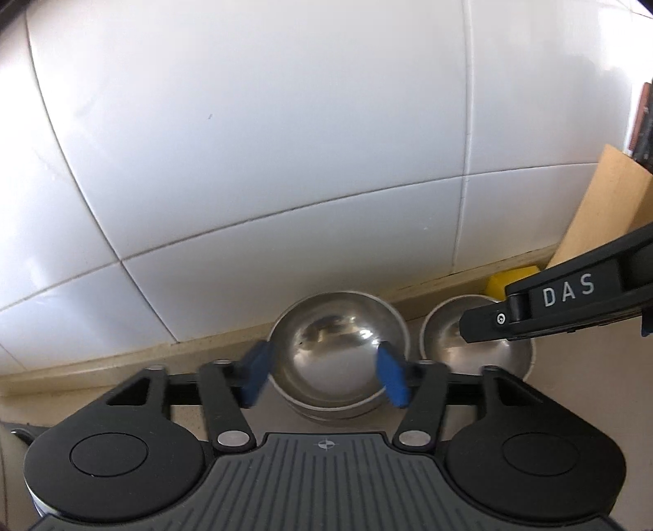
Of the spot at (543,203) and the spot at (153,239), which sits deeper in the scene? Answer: spot at (543,203)
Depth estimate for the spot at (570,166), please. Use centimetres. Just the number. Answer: 27.0
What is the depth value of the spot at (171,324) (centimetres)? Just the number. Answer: 29.8
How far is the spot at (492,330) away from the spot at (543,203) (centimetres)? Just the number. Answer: 28.9
